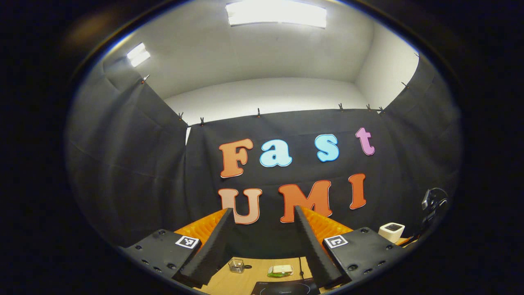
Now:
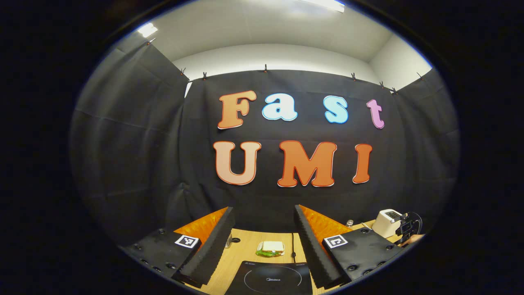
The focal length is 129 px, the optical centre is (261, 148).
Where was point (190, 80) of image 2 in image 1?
[188, 125]
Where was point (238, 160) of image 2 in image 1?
[242, 204]
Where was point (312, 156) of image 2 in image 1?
[309, 194]
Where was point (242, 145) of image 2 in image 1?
[245, 191]
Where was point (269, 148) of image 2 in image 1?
[269, 193]
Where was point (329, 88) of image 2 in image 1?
[319, 126]
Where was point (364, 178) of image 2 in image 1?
[361, 203]
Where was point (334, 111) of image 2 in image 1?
[325, 150]
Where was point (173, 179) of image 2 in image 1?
[183, 220]
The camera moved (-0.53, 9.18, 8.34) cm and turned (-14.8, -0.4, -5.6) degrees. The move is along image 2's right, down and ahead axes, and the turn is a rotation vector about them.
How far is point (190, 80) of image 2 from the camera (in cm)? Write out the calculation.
Match in image 1: (188, 125)
Lens distortion: too large to triangulate
Estimated depth ≈ 76.1 cm
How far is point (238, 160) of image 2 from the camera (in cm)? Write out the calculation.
Match in image 1: (242, 204)
Lens distortion: too large to triangulate
Estimated depth ≈ 61.5 cm
